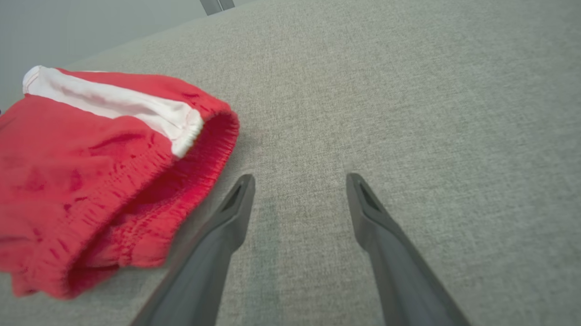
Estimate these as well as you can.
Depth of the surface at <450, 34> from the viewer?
15.0 cm
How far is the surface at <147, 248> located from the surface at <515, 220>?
14.5 cm
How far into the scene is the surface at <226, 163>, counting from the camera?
12.8 cm
